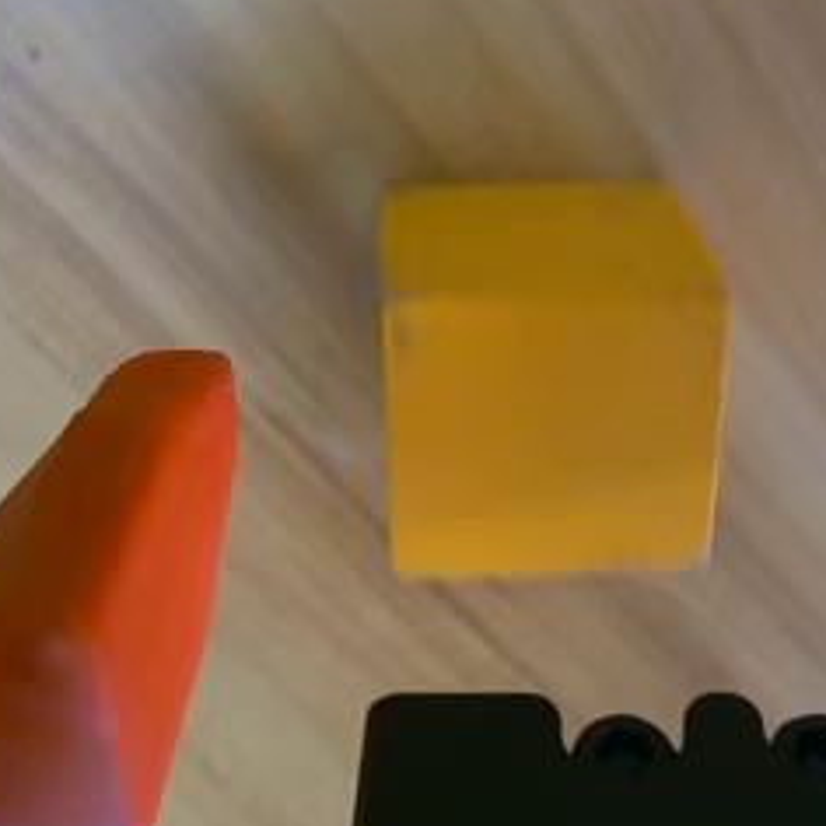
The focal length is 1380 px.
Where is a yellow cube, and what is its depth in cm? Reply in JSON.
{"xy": [551, 376], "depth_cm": 15.8}
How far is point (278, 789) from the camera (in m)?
0.23
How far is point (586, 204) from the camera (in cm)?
18.4
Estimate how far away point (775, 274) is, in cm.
20.2
